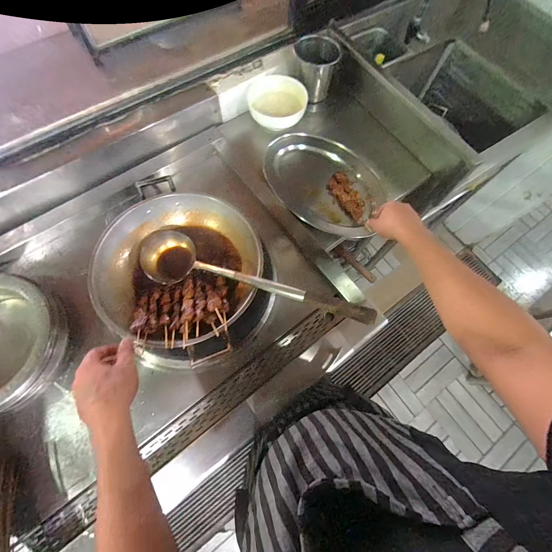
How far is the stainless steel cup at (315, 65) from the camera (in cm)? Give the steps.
Opposite edges: (316, 34), (316, 103)
Real span: about 21.0 cm
Span in pixels = 103 - 34 = 69 px
Focal length: about 270 px
Distance from the camera = focal length * real span / span in pixels = 270 * 21.0 / 69 = 82.2 cm
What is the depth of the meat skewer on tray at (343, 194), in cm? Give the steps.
Opposite edges: (329, 178), (363, 223)
Real span: about 15.1 cm
Span in pixels = sqrt((363 - 329)^2 + (223 - 178)^2) = 56 px
Distance from the camera = focal length * real span / span in pixels = 270 * 15.1 / 56 = 72.8 cm
